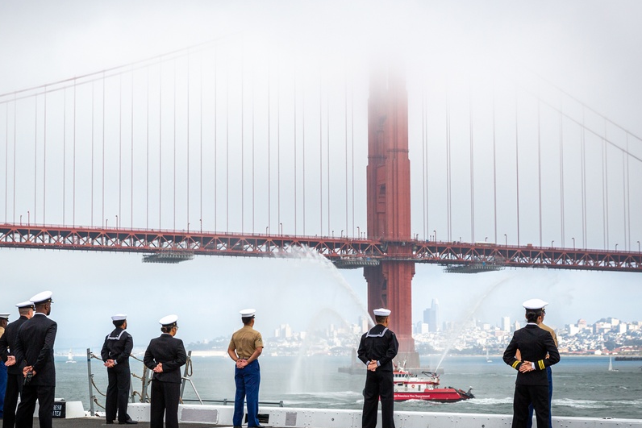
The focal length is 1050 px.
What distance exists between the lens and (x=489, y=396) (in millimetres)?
69949

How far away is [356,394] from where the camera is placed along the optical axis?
6934 cm

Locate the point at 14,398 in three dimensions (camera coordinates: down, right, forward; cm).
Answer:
(218, -362, 1230)

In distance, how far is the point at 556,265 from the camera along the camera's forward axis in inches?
2933

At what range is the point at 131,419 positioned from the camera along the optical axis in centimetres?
1502

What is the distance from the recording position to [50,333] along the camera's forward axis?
36.7 feet

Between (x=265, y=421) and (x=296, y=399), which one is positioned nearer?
(x=265, y=421)

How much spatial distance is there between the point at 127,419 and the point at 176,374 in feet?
10.1

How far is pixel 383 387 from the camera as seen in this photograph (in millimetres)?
12816

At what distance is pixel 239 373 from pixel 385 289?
208 feet

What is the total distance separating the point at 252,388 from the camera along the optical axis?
45.6ft

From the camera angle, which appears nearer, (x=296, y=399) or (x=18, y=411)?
(x=18, y=411)

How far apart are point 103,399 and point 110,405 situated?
48.4 meters

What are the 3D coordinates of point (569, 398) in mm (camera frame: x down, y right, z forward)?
(11799, 15884, 67453)

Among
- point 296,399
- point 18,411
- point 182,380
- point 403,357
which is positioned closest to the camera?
point 18,411

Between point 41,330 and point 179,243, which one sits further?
point 179,243

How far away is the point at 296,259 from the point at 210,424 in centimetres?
5744

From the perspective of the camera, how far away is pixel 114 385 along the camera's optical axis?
14753 millimetres

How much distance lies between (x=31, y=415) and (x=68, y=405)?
5230 millimetres

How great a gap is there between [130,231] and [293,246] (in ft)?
36.8

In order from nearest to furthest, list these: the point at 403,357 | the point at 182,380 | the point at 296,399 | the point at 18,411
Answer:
the point at 18,411 → the point at 182,380 → the point at 296,399 → the point at 403,357

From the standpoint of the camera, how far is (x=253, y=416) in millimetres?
14069

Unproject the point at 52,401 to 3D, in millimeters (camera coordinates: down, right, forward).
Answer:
(2036, -2905, 11295)
